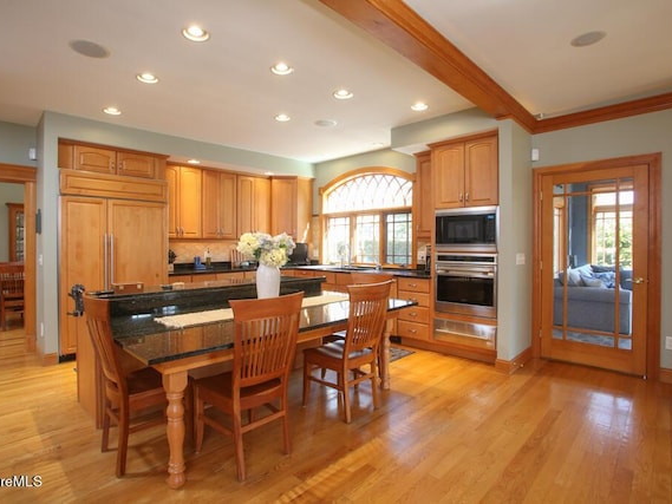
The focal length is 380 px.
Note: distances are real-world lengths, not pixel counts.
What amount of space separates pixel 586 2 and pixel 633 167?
2.10 m

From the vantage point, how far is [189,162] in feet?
17.0

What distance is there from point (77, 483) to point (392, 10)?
300 centimetres

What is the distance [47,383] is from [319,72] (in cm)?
361

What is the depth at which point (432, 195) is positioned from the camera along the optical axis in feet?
14.2

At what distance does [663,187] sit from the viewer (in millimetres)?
3478

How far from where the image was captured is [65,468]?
82.6 inches

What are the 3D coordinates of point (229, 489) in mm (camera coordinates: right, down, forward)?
(-541, 1206, 1934)

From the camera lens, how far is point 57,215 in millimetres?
3927

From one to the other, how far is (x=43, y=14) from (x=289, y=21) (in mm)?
1452

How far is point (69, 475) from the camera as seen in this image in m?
2.03

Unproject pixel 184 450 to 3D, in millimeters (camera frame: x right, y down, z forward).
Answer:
(-915, 1199, 2295)

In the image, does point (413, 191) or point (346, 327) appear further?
point (413, 191)

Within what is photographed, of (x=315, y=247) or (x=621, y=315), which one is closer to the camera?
(x=621, y=315)

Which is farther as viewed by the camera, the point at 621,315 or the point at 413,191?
the point at 413,191

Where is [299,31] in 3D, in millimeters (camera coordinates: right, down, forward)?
(-236, -1412, 2446)

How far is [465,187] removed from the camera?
4.05m

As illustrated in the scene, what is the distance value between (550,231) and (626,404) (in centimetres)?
176

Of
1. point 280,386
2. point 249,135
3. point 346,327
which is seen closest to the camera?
point 280,386

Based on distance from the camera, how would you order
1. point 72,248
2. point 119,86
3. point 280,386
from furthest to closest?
point 72,248 → point 119,86 → point 280,386

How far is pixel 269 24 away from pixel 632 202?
11.7 ft

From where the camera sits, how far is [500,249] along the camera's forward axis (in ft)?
12.5

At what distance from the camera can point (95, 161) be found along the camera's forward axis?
4.20 meters
